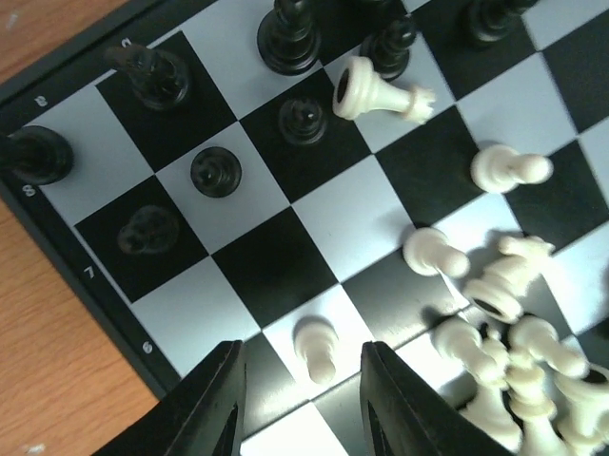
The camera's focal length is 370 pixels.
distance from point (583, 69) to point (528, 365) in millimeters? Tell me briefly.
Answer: roughly 101 millimetres
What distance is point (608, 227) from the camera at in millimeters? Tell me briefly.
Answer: Approximately 130 millimetres.
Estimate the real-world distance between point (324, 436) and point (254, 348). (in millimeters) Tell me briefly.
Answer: That's roughly 43 millimetres.
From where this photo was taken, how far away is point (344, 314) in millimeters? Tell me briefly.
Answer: Roughly 129 millimetres from the viewpoint.
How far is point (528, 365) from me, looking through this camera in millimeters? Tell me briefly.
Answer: Roughly 126 millimetres.
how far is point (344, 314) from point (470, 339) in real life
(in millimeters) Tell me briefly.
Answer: approx 43 millimetres
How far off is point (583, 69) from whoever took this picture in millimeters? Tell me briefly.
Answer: Estimated at 121 millimetres.
